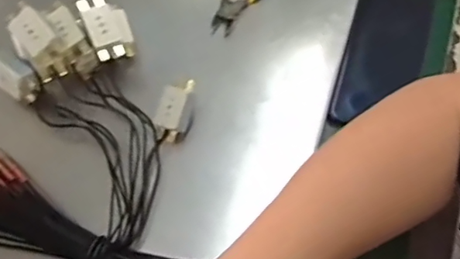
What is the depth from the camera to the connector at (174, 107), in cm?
46.9
